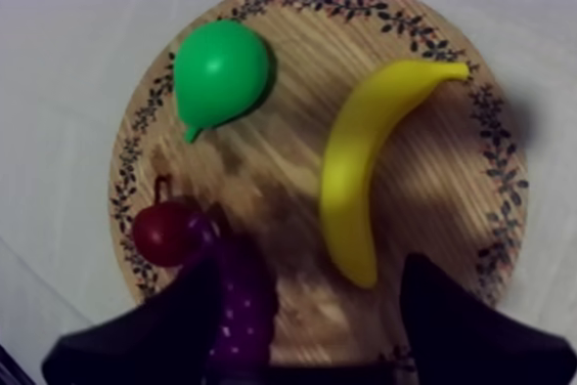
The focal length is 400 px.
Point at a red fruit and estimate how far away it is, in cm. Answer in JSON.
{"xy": [163, 232], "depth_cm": 24.1}
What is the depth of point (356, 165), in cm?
22.1
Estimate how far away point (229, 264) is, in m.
0.233
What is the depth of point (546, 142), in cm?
23.1
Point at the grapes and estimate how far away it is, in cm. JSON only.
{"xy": [243, 308], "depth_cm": 22.6}
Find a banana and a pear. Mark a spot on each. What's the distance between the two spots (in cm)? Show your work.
Banana: pixel (365, 164), depth ≈ 22.3 cm
Pear: pixel (219, 73), depth ≈ 22.3 cm
Offset in the image plane ≈ 10.2 cm
Depth offset = 22.3 - 22.3 = 0.0 cm
Distance = √(offset in the image plane² + depth offset²) = √(10.2² + 0.0²) = 10.2 cm
